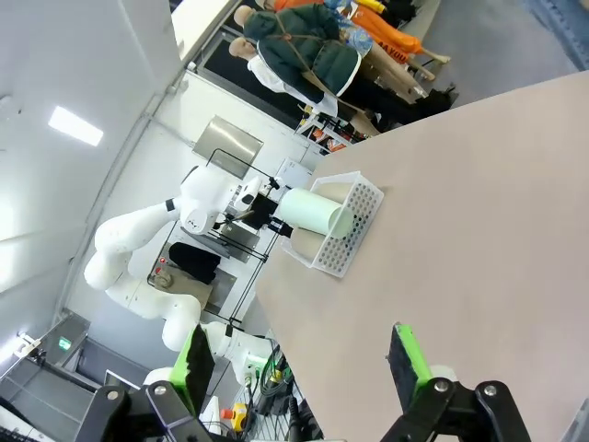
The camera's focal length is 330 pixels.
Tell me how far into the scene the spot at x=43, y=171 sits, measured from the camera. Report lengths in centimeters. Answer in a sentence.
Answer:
The camera sees the spot at x=43, y=171 at a depth of 203 cm.
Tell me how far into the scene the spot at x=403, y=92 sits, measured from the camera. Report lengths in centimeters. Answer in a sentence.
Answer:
The camera sees the spot at x=403, y=92 at a depth of 234 cm.
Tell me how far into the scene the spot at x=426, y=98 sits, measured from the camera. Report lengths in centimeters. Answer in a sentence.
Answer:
The camera sees the spot at x=426, y=98 at a depth of 223 cm.
